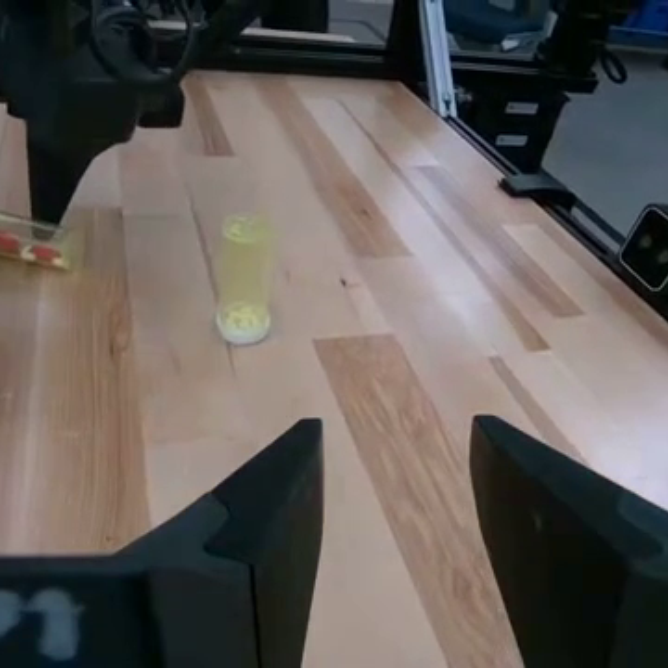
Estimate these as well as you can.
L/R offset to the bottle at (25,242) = left: 0.19 m
